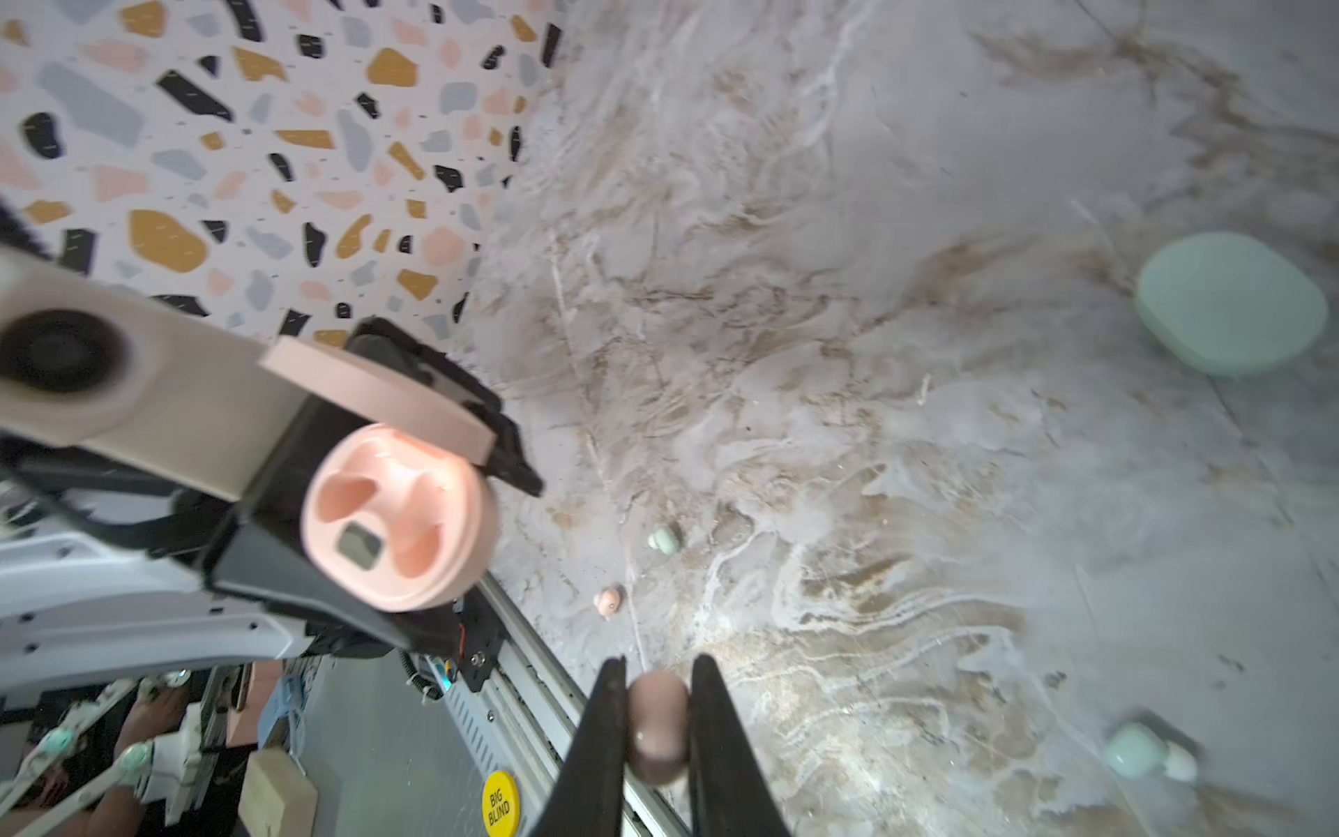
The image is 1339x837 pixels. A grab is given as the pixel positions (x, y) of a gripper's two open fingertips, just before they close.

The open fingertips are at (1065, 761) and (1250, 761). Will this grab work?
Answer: Yes

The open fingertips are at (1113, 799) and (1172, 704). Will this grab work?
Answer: Yes

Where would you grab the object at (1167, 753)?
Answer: [[1126, 691], [1166, 810]]

